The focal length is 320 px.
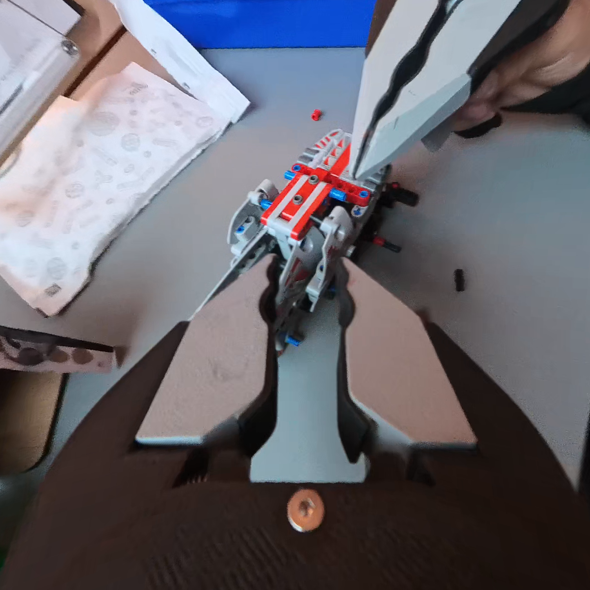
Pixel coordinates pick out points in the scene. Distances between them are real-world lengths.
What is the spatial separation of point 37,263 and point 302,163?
0.878 feet

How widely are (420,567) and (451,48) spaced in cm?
18.9

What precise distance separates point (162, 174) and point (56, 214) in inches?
4.13

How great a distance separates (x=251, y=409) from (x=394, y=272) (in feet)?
0.648

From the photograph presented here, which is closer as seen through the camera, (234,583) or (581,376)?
(234,583)

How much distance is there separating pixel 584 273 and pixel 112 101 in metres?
0.456

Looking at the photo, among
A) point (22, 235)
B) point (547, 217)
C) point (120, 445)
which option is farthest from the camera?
point (22, 235)

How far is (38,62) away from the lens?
290 millimetres

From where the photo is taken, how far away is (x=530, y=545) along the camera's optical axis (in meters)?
0.048

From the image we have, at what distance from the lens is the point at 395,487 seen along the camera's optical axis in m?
0.052

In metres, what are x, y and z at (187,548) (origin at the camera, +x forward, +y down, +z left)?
(0.047, 0.037, 0.015)

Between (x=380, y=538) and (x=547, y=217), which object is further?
(x=547, y=217)

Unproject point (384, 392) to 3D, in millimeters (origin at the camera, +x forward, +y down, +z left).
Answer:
(73, 22, -21)

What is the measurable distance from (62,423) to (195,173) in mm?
243

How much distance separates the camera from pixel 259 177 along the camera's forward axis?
0.300 metres

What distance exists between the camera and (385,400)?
2.79 inches

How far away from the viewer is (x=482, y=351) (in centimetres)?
21.1

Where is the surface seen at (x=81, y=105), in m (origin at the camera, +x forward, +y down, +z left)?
(0.337, -0.199, 0.221)

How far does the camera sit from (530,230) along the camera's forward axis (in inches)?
9.13

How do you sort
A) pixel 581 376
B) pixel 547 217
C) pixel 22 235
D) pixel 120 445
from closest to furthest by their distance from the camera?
pixel 120 445
pixel 581 376
pixel 547 217
pixel 22 235

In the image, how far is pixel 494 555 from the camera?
0.146ft

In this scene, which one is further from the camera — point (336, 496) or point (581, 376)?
point (581, 376)

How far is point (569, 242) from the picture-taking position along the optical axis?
22.3cm
